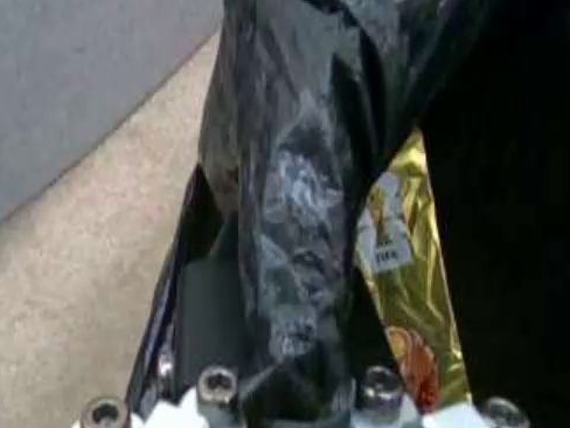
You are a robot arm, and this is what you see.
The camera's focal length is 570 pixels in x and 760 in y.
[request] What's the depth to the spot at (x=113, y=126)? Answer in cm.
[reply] 60 cm
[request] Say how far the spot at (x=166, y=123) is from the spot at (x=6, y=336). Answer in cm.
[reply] 25 cm
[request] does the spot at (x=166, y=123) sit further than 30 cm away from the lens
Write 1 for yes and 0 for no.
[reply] 1
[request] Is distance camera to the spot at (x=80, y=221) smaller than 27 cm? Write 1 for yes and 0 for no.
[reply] 0
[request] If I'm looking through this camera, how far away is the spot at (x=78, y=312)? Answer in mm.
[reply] 481 mm
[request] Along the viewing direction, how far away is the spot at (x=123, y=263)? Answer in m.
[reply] 0.52 m
